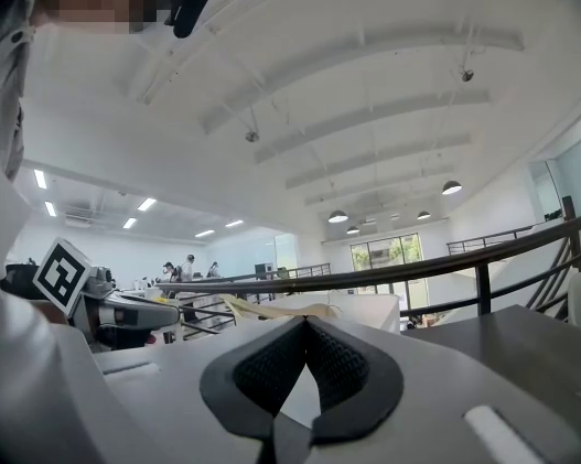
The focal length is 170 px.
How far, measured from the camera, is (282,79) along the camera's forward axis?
1993mm

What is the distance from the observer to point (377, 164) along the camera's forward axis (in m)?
4.314

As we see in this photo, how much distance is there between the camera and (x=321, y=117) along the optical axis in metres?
2.973

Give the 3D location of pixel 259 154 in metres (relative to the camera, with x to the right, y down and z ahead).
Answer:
(-0.789, -1.915, 3.938)

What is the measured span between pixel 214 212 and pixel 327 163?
10.748 ft

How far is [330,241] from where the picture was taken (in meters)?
6.939

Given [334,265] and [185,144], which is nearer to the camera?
[185,144]

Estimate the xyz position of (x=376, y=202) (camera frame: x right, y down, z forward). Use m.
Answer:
(3.519, -1.239, 6.272)

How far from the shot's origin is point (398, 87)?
2.129 m

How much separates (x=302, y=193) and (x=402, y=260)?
4.900 metres

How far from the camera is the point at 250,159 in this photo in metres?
3.920

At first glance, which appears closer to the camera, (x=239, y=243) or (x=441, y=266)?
(x=441, y=266)

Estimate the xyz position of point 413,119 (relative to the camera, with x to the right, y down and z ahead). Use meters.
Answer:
(2.740, -2.588, 2.770)

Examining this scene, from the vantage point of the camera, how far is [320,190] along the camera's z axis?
224.74 inches

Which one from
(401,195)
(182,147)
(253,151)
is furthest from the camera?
(401,195)

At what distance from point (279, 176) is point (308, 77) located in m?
3.050

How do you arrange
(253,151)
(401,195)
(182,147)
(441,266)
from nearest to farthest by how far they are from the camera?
1. (441,266)
2. (182,147)
3. (253,151)
4. (401,195)

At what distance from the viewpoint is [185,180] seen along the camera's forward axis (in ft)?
7.876

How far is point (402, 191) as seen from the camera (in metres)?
5.396

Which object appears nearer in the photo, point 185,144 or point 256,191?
point 185,144

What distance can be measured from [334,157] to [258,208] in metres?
2.460

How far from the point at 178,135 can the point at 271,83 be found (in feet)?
5.565

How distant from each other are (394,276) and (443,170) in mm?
6028
